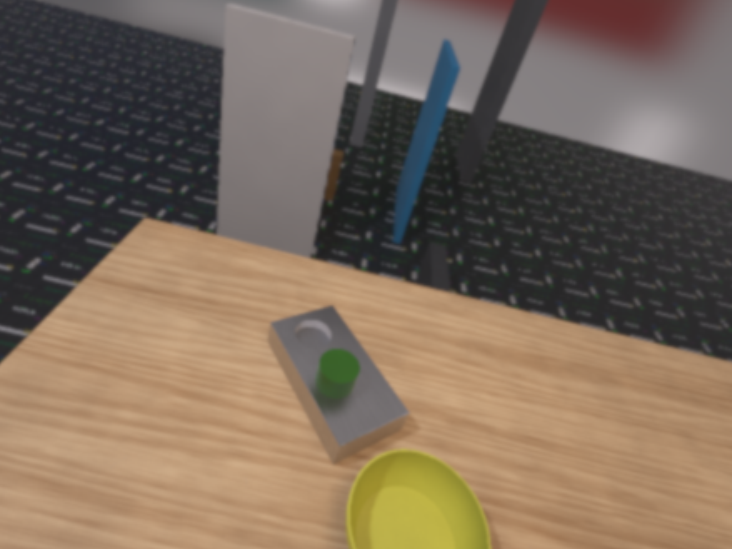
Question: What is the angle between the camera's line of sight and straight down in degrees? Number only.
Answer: 52

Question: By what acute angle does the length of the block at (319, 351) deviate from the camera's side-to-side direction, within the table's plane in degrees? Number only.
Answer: 57

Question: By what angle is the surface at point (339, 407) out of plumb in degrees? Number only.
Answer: 90

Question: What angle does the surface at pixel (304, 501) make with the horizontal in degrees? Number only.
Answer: 0

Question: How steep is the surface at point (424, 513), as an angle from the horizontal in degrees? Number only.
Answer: 0

